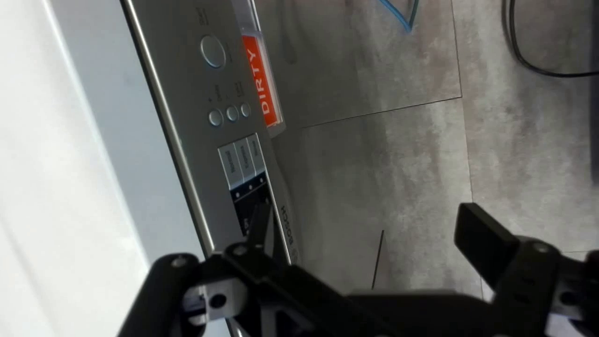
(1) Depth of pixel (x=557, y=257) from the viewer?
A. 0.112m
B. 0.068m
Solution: A.
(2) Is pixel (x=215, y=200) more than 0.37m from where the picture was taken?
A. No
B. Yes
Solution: A.
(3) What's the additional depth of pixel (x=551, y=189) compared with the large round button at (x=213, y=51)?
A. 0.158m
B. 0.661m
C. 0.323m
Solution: B.
